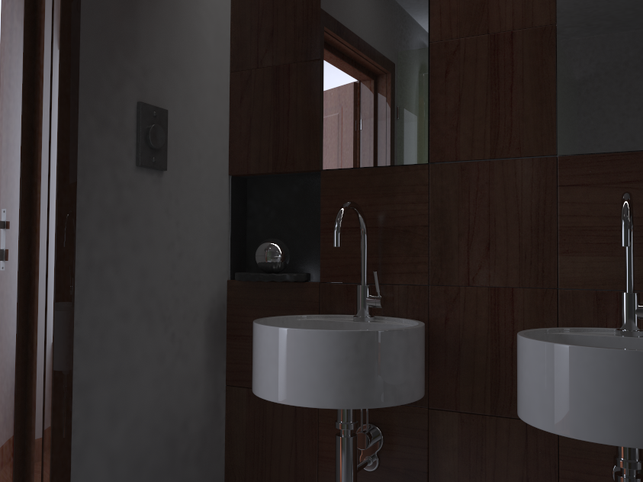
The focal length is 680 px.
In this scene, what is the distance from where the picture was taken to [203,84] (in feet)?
6.36

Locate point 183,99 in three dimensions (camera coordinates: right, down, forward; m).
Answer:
(-0.38, -0.39, 1.86)

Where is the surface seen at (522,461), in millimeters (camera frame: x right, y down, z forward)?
(485, 531, 1653)

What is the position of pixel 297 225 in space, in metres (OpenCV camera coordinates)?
(-0.08, -0.05, 2.08)

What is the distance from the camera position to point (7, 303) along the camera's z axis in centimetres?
147

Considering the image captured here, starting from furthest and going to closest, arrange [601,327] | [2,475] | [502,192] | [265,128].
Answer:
1. [265,128]
2. [502,192]
3. [601,327]
4. [2,475]

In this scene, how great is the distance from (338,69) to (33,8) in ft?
2.63

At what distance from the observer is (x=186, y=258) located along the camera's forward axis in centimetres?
187

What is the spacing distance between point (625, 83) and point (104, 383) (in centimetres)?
140

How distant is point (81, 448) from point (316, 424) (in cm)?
65

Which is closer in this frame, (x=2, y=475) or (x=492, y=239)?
(x=2, y=475)

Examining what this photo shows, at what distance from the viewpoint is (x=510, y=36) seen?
5.55 feet

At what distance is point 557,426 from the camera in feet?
4.12

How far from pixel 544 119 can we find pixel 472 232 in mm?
324

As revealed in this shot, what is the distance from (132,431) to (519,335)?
958mm

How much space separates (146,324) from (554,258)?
40.2 inches

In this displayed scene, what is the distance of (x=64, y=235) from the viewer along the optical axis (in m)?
1.47

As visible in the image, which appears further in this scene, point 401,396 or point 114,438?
point 114,438

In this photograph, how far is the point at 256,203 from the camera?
2.14m

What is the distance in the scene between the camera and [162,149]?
1.76 meters

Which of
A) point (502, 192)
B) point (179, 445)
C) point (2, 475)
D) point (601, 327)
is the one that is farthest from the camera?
point (179, 445)

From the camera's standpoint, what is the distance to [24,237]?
147cm

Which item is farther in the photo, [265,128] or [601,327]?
[265,128]
